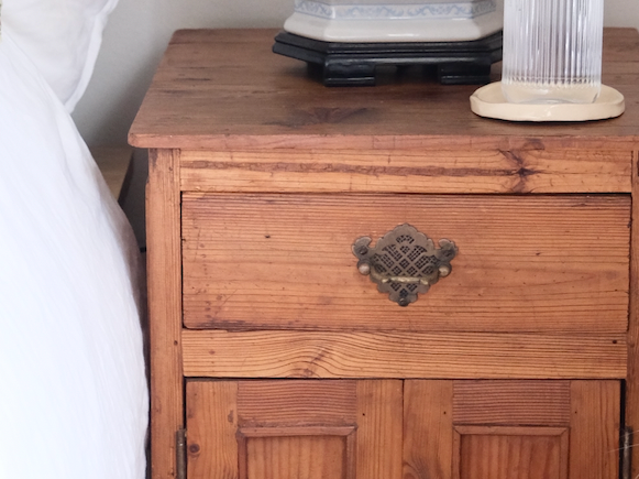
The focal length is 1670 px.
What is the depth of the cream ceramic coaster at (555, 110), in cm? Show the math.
Edges: (470, 100), (624, 105)
Physical size ~ 13.4 cm
Size in pixels = sqrt((624 - 470)**2 + (105 - 100)**2) = 154 px
Depth = focal length * physical size / size in pixels = 1670 * 13.4 / 154 = 145.3 cm
